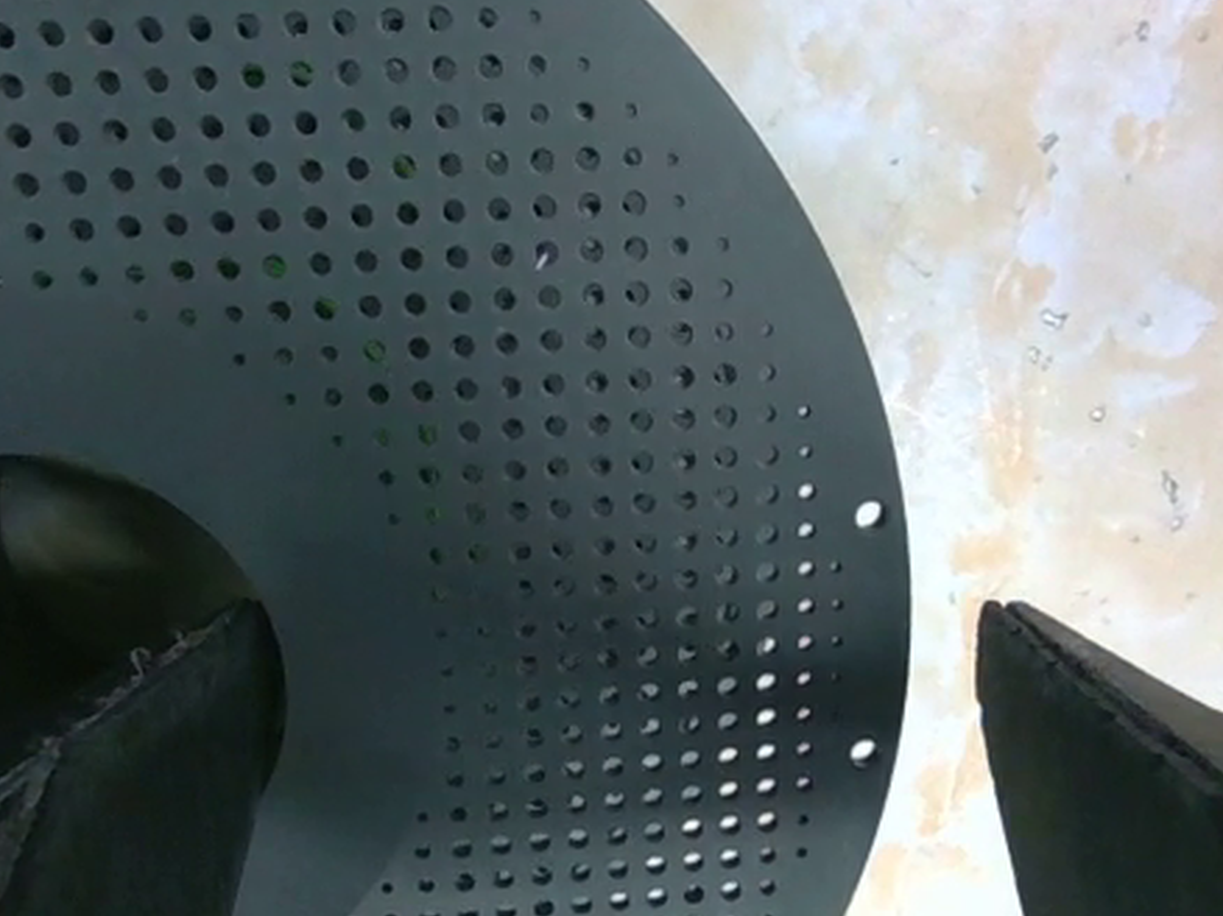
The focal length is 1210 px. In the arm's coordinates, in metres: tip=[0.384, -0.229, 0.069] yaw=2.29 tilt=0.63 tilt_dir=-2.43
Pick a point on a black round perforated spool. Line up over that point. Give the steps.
Black round perforated spool: at (127, 143)
Spot straight below the gripper: (628, 637)
Gap right in the picture ≈ -0.050 m
Gap up in the picture ≈ 0.058 m
Picture right, in the arm's axes = (cos(yaw), sin(yaw)) = (cos(2.29), sin(2.29)) = (-0.659, 0.752)
Picture up, in the arm's axes = (-sin(yaw), cos(yaw)) = (-0.752, -0.659)
Move = gap right × picture right + gap up × picture up = -0.050 × (-0.659, 0.752) + 0.058 × (-0.752, -0.659) = (-0.011, -0.076) m
New position = tip + move = (0.384, -0.229) + (-0.011, -0.076) = (0.373, -0.305) m
Length of the move = √((-0.011)² + (-0.076)²) = 0.077 m
Lined up to begin with (within 0.02 m)? 0.077 ≥ 0.02, so no
